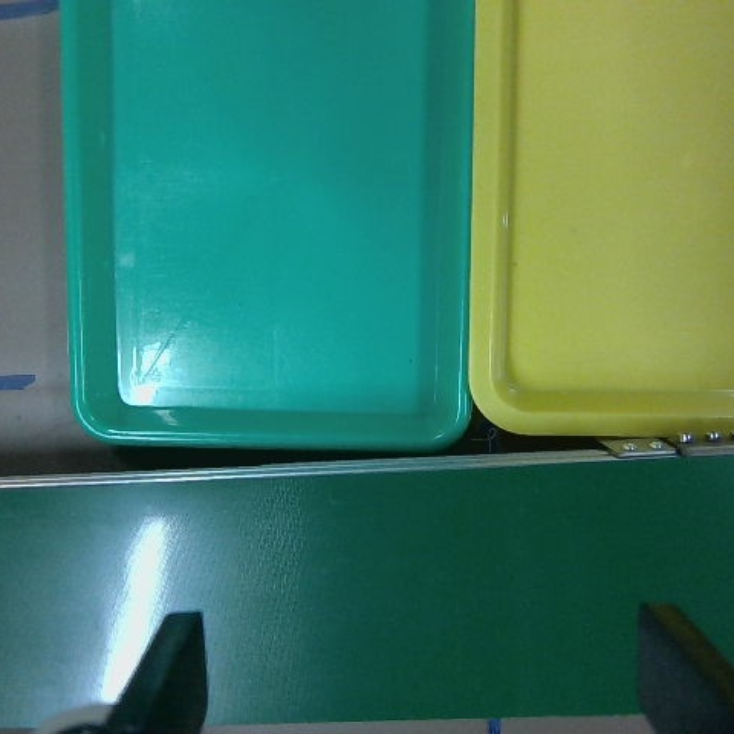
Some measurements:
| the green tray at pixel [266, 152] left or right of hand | left |
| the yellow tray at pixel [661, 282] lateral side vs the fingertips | right |
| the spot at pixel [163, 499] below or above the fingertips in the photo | above |
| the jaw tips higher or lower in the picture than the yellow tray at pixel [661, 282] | lower |
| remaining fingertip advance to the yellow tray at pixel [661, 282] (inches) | 11.6 |
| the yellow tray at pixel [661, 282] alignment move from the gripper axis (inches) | 6.8 right and 3.1 up |
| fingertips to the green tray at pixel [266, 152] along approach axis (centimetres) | 30.9 |
